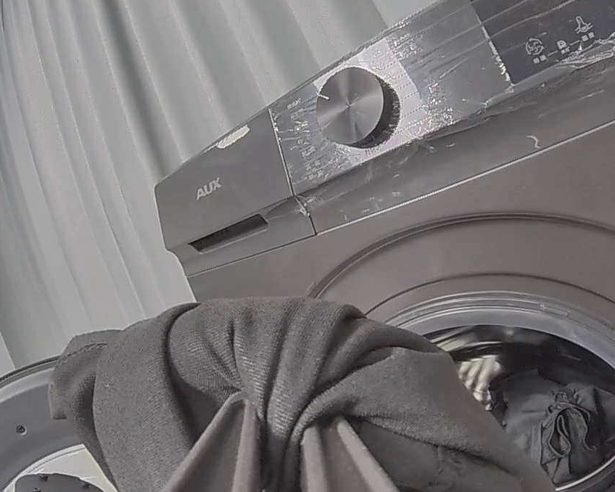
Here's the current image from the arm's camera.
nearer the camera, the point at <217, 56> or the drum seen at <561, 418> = drum seen at <561, 418>
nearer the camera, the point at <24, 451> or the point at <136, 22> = point at <24, 451>
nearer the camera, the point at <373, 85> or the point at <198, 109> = point at <373, 85>
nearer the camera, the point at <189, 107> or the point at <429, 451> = point at <429, 451>
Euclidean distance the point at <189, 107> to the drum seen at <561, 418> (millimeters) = 1099
